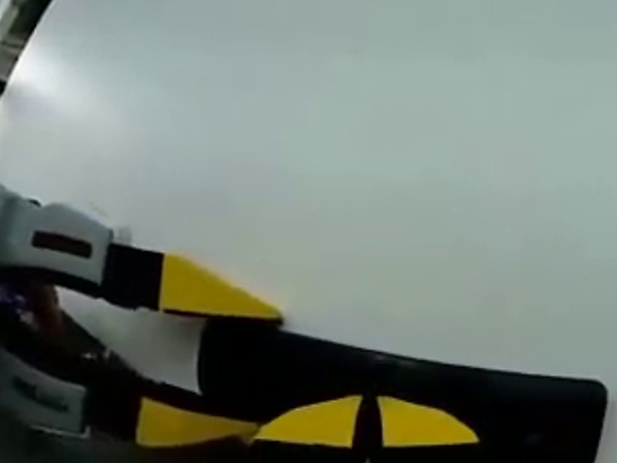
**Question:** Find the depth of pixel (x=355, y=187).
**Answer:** 0.170 m

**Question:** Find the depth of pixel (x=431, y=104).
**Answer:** 0.160 m

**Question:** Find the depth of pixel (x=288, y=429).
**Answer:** 0.088 m

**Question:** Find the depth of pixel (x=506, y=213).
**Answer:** 0.134 m

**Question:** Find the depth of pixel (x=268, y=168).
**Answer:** 0.197 m

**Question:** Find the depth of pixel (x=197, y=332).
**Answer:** 0.191 m

